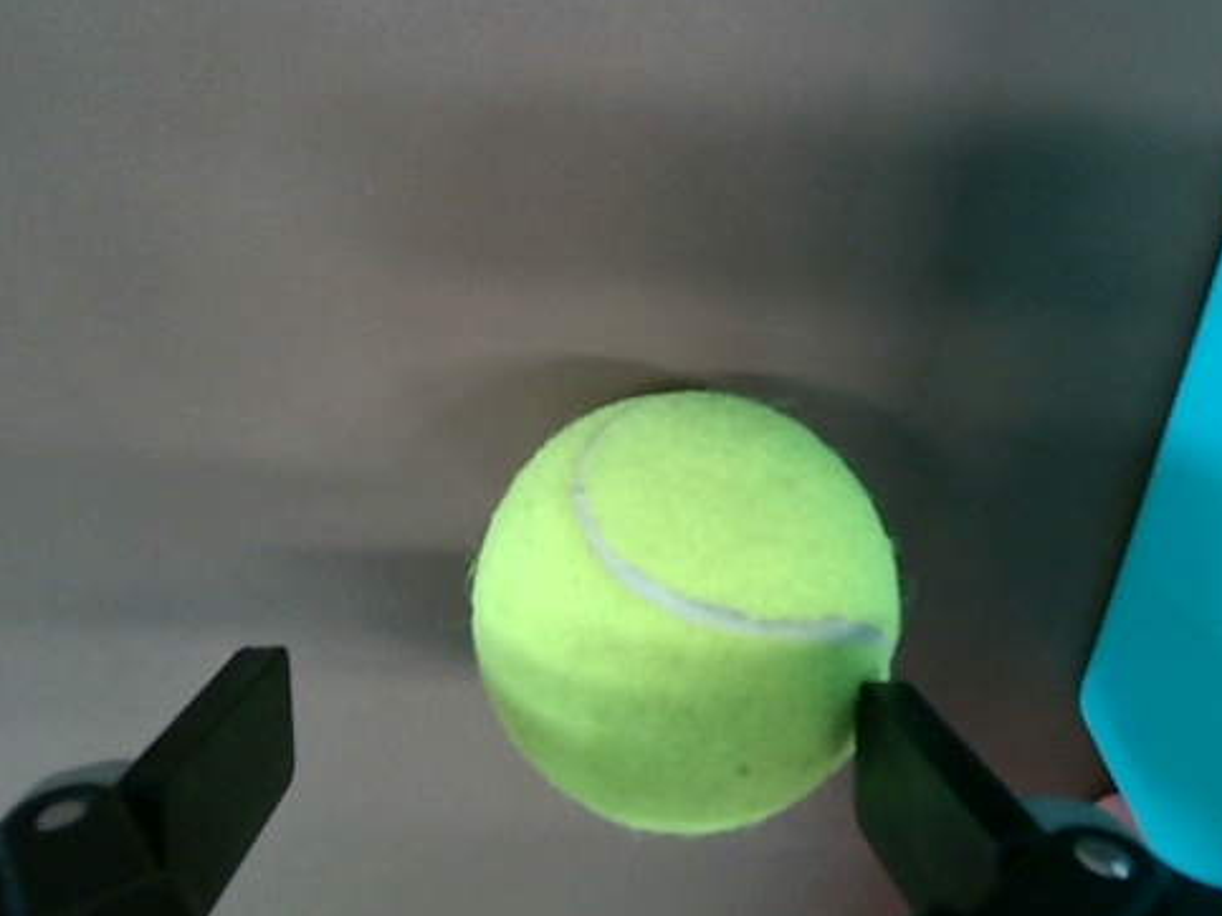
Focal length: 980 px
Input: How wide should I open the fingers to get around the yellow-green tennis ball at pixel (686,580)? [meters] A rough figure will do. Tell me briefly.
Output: Edge to edge, the yellow-green tennis ball at pixel (686,580) spans 0.06m.
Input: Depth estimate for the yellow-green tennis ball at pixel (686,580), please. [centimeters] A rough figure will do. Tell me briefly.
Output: The yellow-green tennis ball at pixel (686,580) is at a depth of 13cm.
